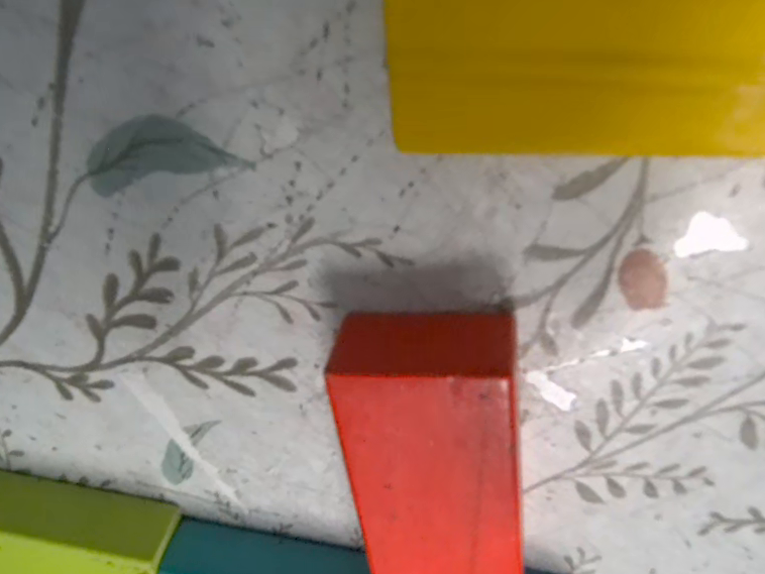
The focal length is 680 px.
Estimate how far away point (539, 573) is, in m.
0.153
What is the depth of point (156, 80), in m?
0.100
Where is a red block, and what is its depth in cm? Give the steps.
Pixel: (430, 460)
Opposite edges: (346, 468), (520, 461)
Apparent span = sqrt((520 - 346)^2 + (468 - 461)^2) = 174 px
Actual span ≈ 3.0 cm
Distance = focal length * actual span / apparent span = 680 * 3.0 / 174 = 11.7 cm
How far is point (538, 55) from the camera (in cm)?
7.7
